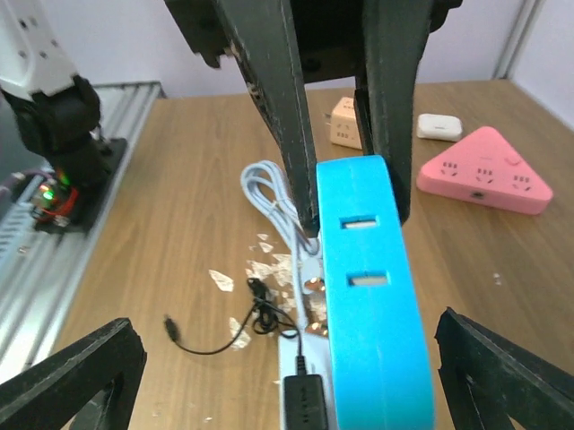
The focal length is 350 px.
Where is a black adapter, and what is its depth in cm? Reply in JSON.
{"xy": [303, 403], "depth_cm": 21.3}
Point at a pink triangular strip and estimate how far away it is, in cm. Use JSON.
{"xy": [484, 175], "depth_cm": 43.1}
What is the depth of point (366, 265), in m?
0.07
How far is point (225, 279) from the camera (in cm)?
37.1
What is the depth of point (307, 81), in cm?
14.7
